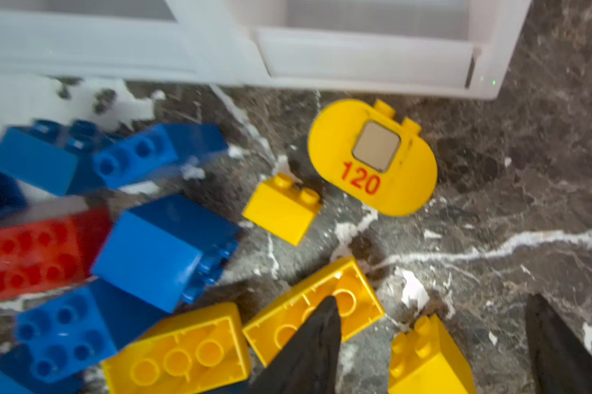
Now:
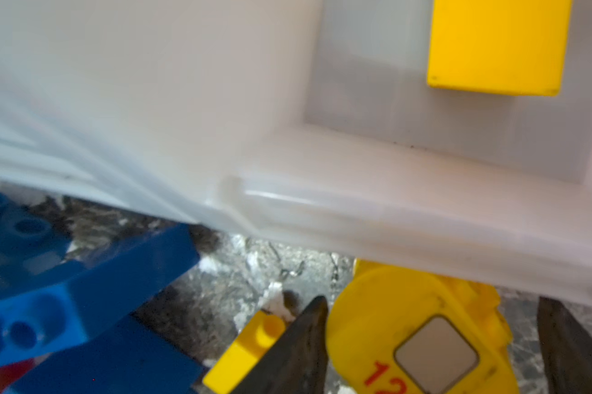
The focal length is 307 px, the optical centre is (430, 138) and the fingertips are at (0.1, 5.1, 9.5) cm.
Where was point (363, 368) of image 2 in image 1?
[338, 169]
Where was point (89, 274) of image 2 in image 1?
[171, 125]
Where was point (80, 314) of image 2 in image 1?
[172, 142]
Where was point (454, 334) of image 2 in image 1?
[381, 129]
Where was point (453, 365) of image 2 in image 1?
[387, 147]
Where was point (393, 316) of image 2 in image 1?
[344, 131]
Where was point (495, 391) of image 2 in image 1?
[417, 154]
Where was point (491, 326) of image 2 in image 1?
[406, 123]
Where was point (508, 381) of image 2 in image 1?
[422, 145]
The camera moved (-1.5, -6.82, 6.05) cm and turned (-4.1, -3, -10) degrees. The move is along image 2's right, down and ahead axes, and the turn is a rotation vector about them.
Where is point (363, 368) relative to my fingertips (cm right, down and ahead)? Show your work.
In image 1: (338, 169)
Lens distortion: small
With the camera's turn undone = (338, 169) rotated by (4.1, 3, 10) degrees = (353, 132)
Parallax in y = 132 - 368 = -236 px
Pixels from centre = 132 - 138 = -6 px
Depth = (focal length · move down - pixels from centre · move ahead) / parallax = (307 · (-6.82) - (-6) · 6.05) / (-236) = (-2093.74 - (-36.3)) / (-236) = -2057.44 / (-236) = 8.7 cm
Right of the camera ≈ -1.9 cm
Down from the camera ≈ 6.1 cm
Offset = (right, down, depth) - fingertips = (-1.9, 6.1, 8.7) - (0.1, 5.1, 9.5) = (-2.0, 1.0, -0.8) cm
Would closing now pinch that exact spot? yes
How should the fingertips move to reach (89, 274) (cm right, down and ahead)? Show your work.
In image 1: (171, 125)
Lens distortion: small
With the camera's turn undone = (171, 125) rotated by (4.1, 3, 10) degrees = (203, 62)
Parallax in y = 62 - 274 = -212 px
Pixels from centre = 62 - 138 = -76 px
Depth = (focal length · move down - pixels from centre · move ahead) / parallax = (307 · (-6.82) - (-76) · 6.05) / (-212) = (-2093.74 - (-459.8)) / (-212) = -1633.94 / (-212) = 7.7 cm
Right of the camera ≈ -8.6 cm
Down from the camera ≈ 3.2 cm
Offset = (right, down, depth) - fingertips = (-8.6, 3.2, 7.7) - (0.1, 5.1, 9.5) = (-8.7, -1.9, -1.8) cm
Would closing now pinch that exact spot? no
